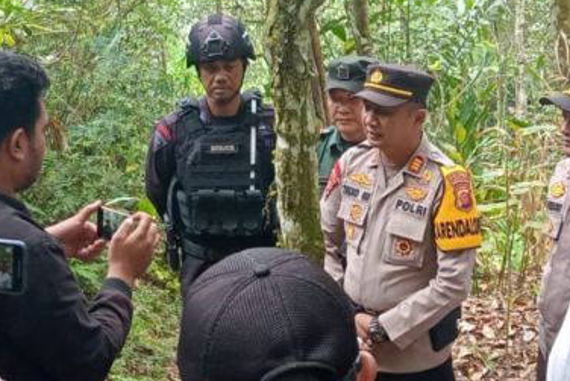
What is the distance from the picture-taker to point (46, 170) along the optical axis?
7789 millimetres

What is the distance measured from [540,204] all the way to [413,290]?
327 cm

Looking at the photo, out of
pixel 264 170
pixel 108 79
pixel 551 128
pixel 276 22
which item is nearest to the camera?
pixel 276 22

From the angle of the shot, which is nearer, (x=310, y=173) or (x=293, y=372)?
(x=293, y=372)

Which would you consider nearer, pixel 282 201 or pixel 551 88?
pixel 282 201

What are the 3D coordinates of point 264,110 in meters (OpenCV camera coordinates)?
(-0.11, -0.43, 4.84)

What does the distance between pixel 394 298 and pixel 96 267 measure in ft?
12.4

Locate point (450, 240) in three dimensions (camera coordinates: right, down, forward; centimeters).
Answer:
(67, 21, 366)

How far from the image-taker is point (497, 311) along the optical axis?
674cm

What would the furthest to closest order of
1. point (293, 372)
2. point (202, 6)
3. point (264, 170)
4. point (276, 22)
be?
1. point (202, 6)
2. point (264, 170)
3. point (276, 22)
4. point (293, 372)

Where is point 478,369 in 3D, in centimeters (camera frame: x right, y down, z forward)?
(127, 118, 587)

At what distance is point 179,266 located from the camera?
16.9 ft

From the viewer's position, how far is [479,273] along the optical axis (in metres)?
7.58

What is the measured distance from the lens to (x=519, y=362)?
234 inches

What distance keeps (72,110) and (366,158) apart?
5292 mm

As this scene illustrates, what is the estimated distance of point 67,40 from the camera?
8760mm

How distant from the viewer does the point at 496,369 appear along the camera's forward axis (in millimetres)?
5868

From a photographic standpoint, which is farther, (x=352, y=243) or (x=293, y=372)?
(x=352, y=243)

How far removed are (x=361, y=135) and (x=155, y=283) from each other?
335cm

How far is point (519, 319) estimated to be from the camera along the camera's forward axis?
6.60 m

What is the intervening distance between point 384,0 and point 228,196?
4133 mm

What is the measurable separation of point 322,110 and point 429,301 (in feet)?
8.91

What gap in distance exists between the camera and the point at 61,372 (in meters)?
2.43
